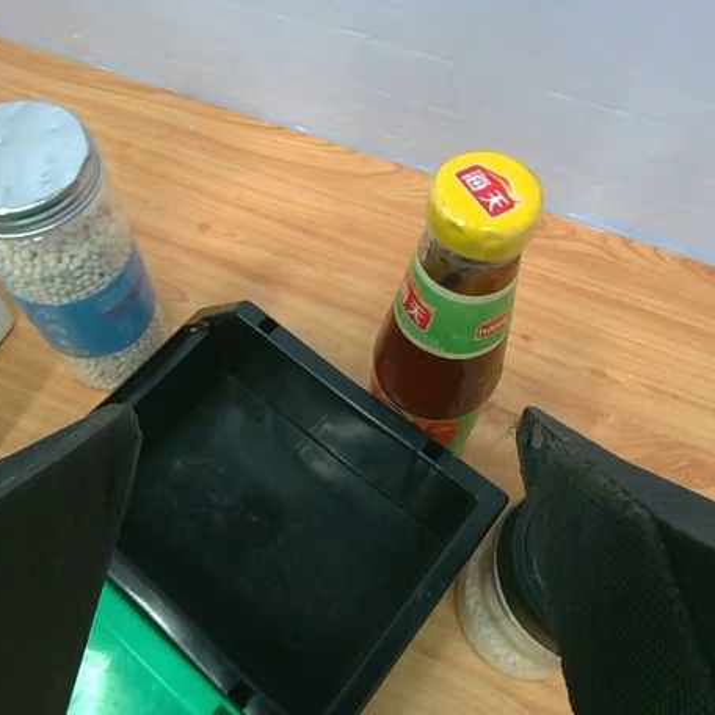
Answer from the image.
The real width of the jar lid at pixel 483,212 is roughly three centimetres.
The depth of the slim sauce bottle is twenty-four centimetres.
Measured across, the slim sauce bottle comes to four centimetres.
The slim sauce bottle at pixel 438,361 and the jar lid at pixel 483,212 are seven centimetres apart.
